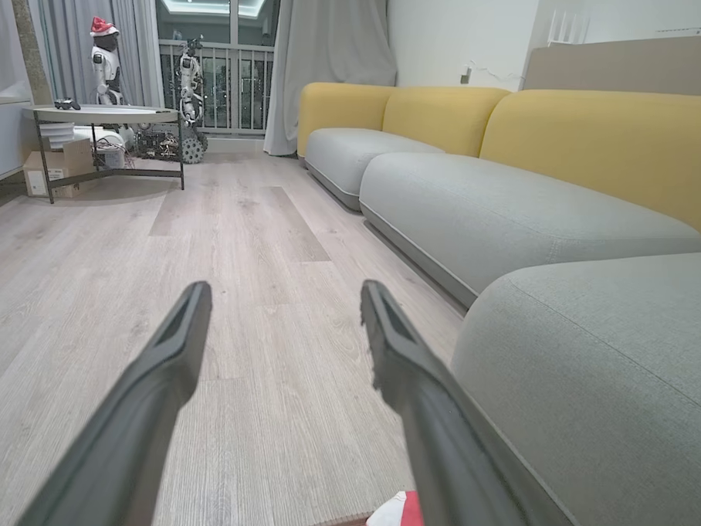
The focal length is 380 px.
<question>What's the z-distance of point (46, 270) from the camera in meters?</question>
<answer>1.147 metres</answer>
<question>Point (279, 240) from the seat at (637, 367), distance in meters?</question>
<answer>1.315 metres</answer>
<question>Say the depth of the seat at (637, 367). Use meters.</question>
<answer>0.476 metres</answer>
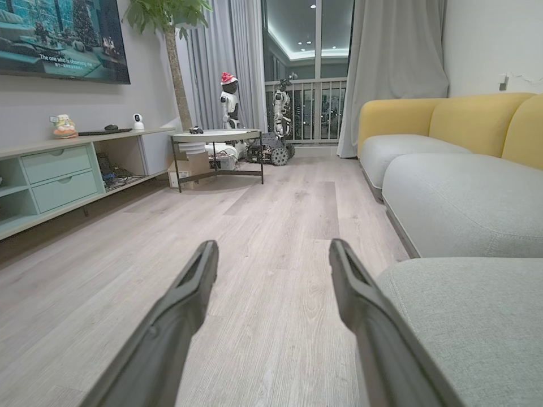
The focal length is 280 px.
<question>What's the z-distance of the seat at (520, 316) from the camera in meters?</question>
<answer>0.345 metres</answer>
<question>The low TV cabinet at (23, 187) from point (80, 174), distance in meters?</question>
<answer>0.313 metres</answer>
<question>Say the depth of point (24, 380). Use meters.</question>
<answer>0.708 metres</answer>
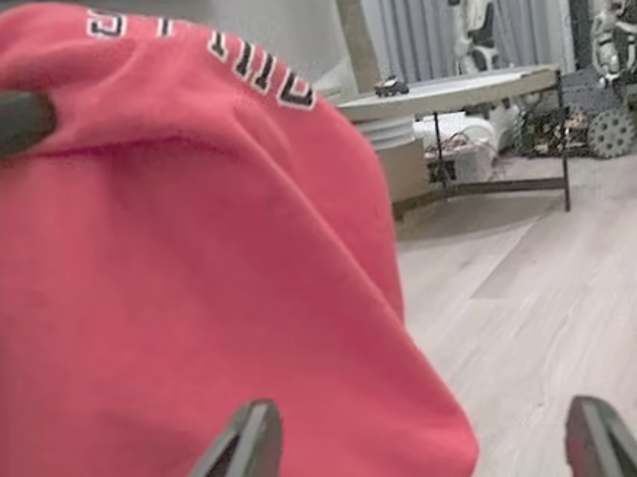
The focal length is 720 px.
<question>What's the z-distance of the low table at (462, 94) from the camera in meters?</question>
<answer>2.275 metres</answer>
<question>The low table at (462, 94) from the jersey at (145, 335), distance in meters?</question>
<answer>2.190 metres</answer>
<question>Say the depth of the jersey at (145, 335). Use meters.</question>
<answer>0.194 metres</answer>
